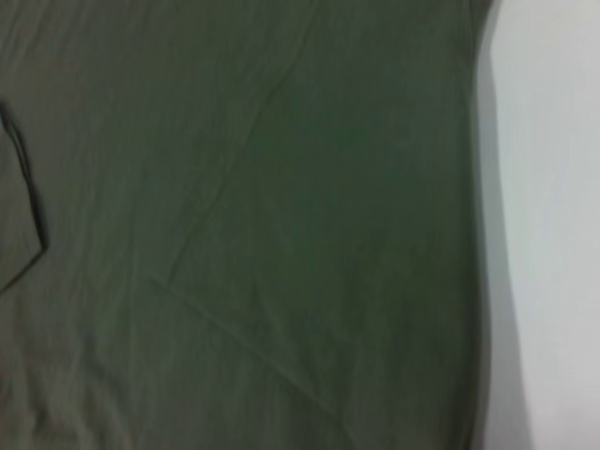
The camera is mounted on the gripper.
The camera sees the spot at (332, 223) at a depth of 24.6 cm.
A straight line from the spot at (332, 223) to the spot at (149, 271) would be 11.9 cm long.
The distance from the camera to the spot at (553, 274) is 19.3 cm.
